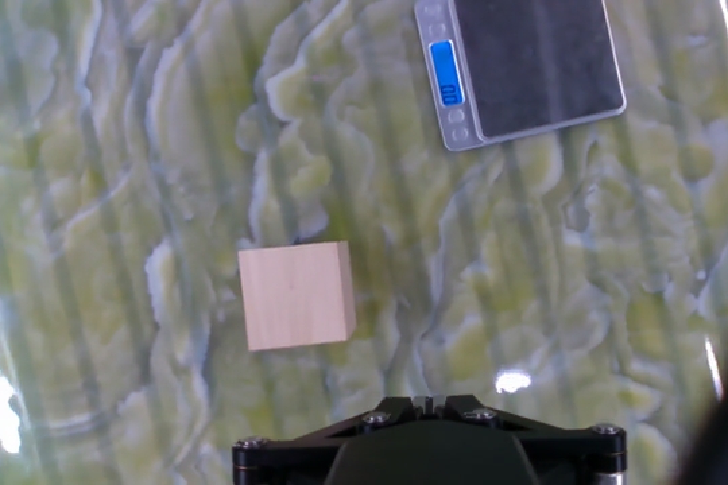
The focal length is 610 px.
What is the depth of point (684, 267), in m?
0.431
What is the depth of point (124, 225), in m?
0.423
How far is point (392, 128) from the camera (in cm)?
42.6
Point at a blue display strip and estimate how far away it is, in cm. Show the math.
Position in the image: (442, 49)
Edge pixels: (440, 42), (453, 104)
Span in the image = √((453 - 440)² + (104 - 42)²) = 63 px
True span ≈ 4.3 cm
Depth = focal length × true span / span in the image = 610 × 4.3 / 63 = 41.6 cm
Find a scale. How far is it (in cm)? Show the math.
Position in the image: (519, 53)
Edge pixels: (430, 78), (611, 38)
Span in the image = √((611 - 430)² + (78 - 38)²) = 185 px
True span ≈ 12.5 cm
Depth = focal length × true span / span in the image = 610 × 12.5 / 185 = 41.2 cm
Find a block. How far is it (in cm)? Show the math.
Position in the image: (295, 276)
Edge pixels: (292, 246), (303, 344)
Span in the image = √((303 - 292)² + (344 - 246)²) = 99 px
True span ≈ 5.9 cm
Depth = focal length × true span / span in the image = 610 × 5.9 / 99 = 36.4 cm
